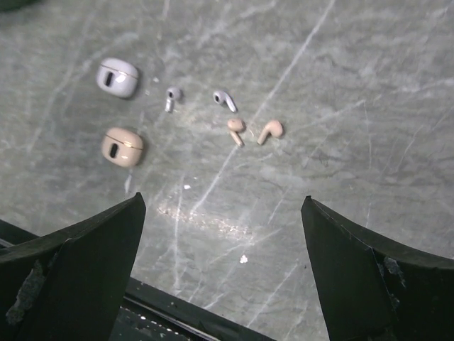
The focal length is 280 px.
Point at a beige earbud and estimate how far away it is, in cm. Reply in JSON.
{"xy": [273, 128], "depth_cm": 29.2}
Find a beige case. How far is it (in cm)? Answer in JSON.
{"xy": [122, 147], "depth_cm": 34.0}
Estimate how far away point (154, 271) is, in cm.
34.8
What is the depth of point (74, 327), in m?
0.085
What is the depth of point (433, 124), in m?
0.255
